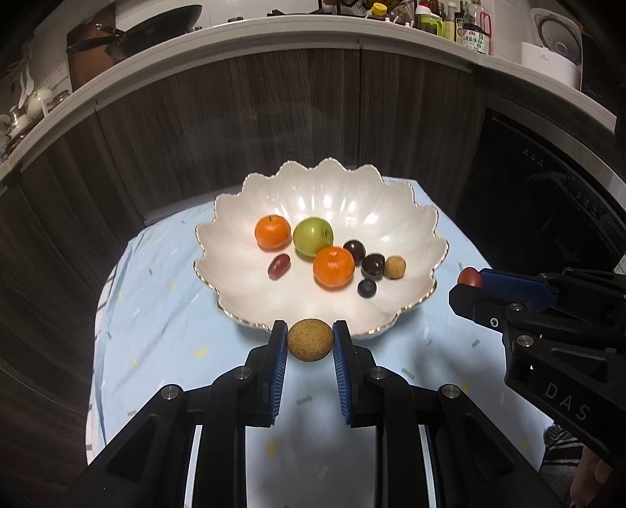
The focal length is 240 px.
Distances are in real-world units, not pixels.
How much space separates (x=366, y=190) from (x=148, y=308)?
353 mm

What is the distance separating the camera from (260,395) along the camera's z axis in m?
0.069

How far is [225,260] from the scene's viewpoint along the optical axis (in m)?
0.276

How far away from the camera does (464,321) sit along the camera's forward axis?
23.4cm

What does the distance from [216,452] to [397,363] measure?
0.696ft

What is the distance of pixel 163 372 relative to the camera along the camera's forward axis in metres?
0.204

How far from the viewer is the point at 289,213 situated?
36.2cm

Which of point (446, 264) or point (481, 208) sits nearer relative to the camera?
point (446, 264)

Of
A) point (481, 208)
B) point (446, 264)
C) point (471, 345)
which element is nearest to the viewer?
point (471, 345)

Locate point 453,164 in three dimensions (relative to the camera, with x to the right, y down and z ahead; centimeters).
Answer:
(46.5, -30.3, 66.9)

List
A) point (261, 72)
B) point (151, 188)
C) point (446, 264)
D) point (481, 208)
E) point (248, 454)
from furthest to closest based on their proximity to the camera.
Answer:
point (481, 208) → point (151, 188) → point (261, 72) → point (446, 264) → point (248, 454)

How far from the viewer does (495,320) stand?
0.087m

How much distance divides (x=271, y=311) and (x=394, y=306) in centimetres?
12.8

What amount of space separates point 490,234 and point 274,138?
27.76 inches

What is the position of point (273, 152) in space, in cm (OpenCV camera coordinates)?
(-9.1, -23.8, 52.8)

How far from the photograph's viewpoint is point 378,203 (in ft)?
1.121

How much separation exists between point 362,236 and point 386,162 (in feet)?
1.282

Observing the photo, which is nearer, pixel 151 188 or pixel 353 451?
pixel 353 451

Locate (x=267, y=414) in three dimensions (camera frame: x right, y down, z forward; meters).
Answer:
(-0.014, 0.050, 0.063)

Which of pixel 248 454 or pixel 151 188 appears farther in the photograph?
pixel 151 188

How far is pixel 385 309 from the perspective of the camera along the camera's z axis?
23.2 cm

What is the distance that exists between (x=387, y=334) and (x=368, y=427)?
10.1cm

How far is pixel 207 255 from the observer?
9.90 inches
